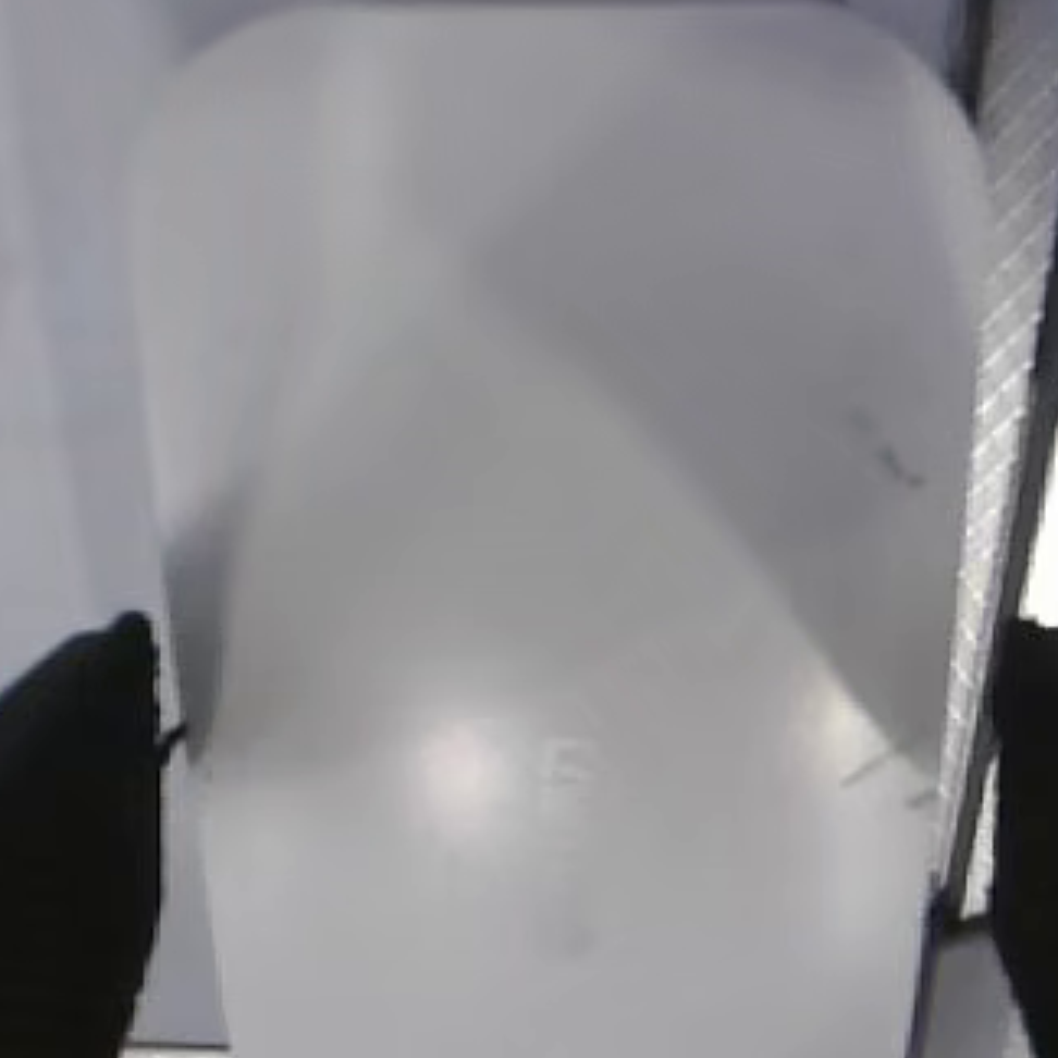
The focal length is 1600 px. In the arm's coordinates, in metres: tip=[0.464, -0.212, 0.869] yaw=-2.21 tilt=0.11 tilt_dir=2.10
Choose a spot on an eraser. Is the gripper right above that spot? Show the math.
Eraser: at (560, 589)
Going straight down, the gripper lands at: (571, 680)
Gap right in the picture ~ -0.002 m
Gap up in the picture ~ 0.007 m
Picture right, in the arm's axes = (cos(yaw), sin(yaw)) = (cos(-2.21), sin(-2.21)) = (-0.597, -0.803)
Picture up, in the arm's axes = (-sin(yaw), cos(yaw)) = (0.803, -0.597)
Move = gap right * picture right + gap up * picture up = -0.002 * (-0.597, -0.803) + 0.007 * (0.803, -0.597) = (0.007, -0.003) m
New position = tip + move = (0.464, -0.212) + (0.007, -0.003) = (0.471, -0.215) m
Distance to move = sqrt(0.007**2 + (-0.003)**2) = 0.008 m
Lined up (within 0.02 m)? 0.008 < 0.02, so yes
